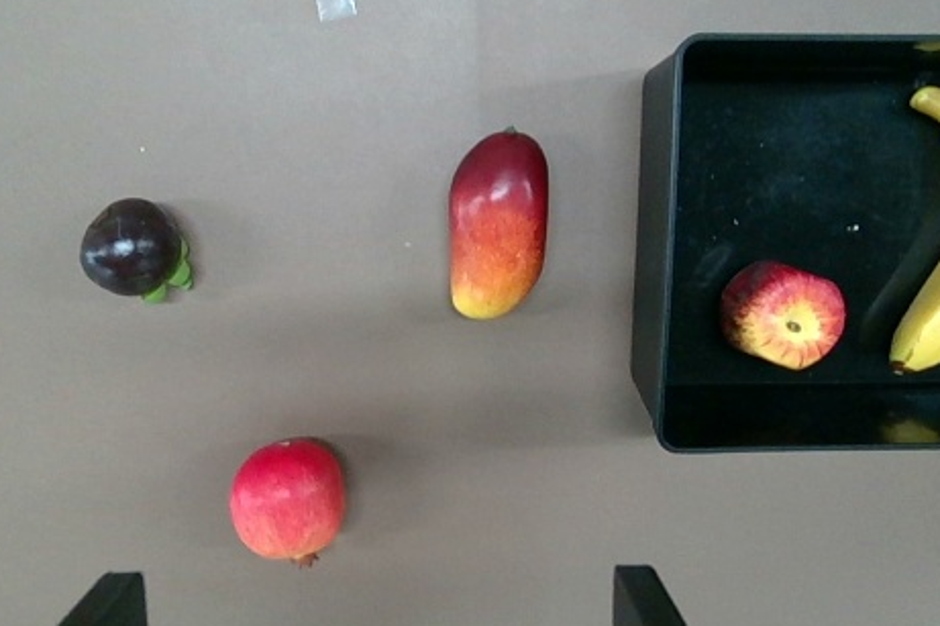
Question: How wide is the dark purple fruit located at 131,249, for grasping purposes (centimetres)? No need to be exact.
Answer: 6 centimetres

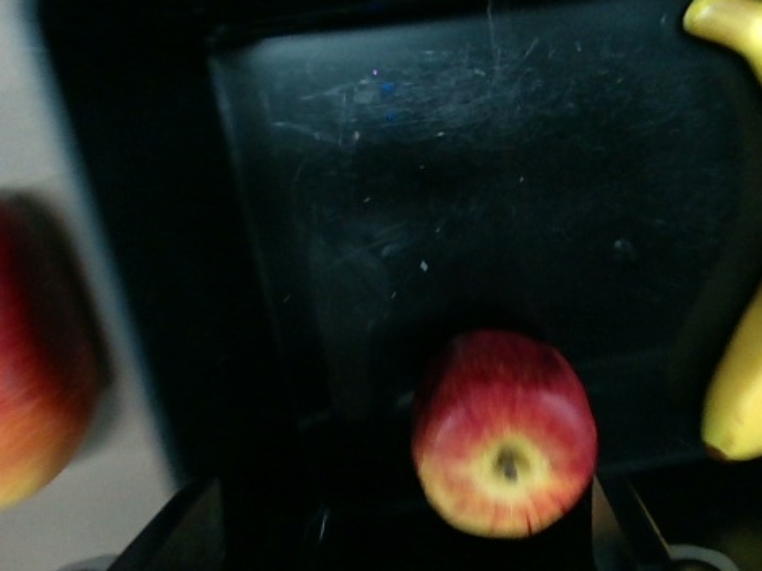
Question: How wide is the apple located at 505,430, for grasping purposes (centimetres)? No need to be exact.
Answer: 6 centimetres

